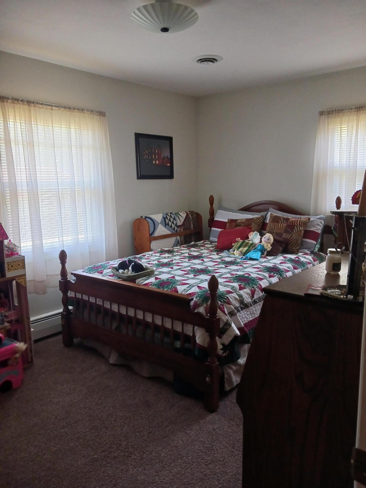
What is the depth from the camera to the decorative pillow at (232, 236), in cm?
391.8
